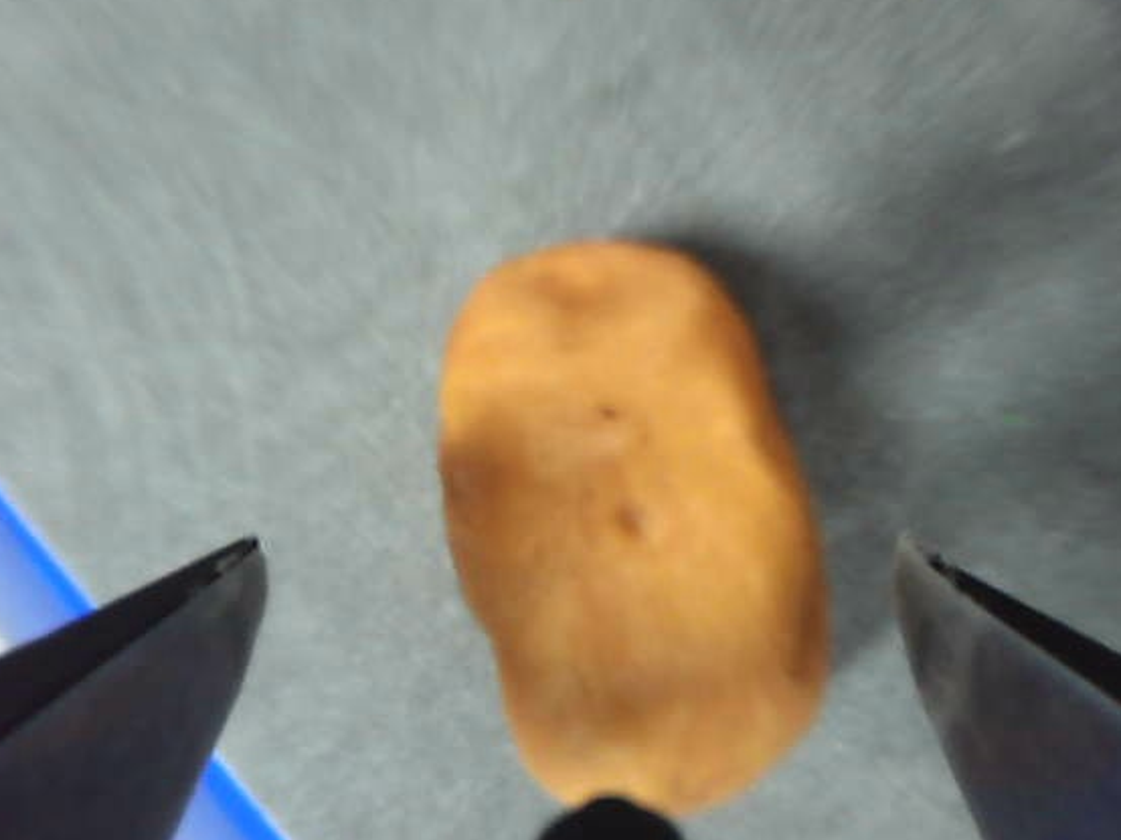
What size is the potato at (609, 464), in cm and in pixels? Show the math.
Real size ≈ 9.2 cm
Endpoints: (539, 254), (721, 799)
Size in the image = √((721 - 539)² + (799 - 254)²) = 575 px
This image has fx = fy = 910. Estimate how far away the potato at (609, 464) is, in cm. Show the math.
Distance from the camera = focal length × real size / size in the image = 910 × 9.2 / 575 = 14.6 cm
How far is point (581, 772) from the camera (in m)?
0.134
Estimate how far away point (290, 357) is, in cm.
18.9
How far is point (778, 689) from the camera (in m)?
0.136
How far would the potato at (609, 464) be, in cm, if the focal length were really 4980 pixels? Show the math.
Distance from the camera = focal length × real size / size in the image = 4980 × 9.2 / 575 = 79.7 cm
